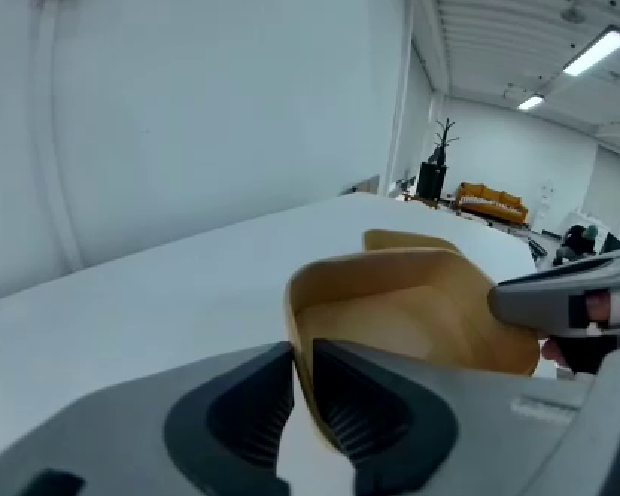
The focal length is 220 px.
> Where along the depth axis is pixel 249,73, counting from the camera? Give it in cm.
44.8 centimetres
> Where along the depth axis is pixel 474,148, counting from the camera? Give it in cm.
373.6 centimetres
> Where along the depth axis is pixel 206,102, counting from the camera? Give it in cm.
39.5 centimetres
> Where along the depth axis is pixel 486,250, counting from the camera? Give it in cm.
47.0 centimetres
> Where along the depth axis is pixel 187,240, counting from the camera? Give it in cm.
39.7 centimetres
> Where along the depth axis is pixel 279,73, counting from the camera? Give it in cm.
51.9 centimetres
